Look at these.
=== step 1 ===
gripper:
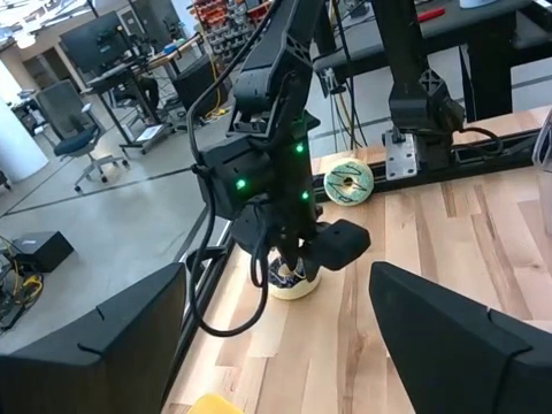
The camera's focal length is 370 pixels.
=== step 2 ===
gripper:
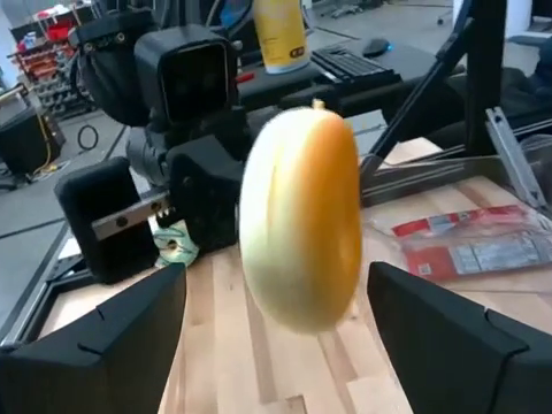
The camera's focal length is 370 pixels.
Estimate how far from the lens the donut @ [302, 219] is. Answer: around 0.113 metres
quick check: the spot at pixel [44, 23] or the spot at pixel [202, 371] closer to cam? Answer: the spot at pixel [202, 371]
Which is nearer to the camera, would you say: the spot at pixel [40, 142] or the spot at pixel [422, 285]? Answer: the spot at pixel [422, 285]
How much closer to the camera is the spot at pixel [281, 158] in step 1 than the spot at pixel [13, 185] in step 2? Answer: 3.539 metres
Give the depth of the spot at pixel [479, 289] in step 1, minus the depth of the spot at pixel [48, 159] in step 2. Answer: -3.808 metres
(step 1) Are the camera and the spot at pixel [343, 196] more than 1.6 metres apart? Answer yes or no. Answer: no
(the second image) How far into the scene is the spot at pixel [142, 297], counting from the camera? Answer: around 0.078 metres
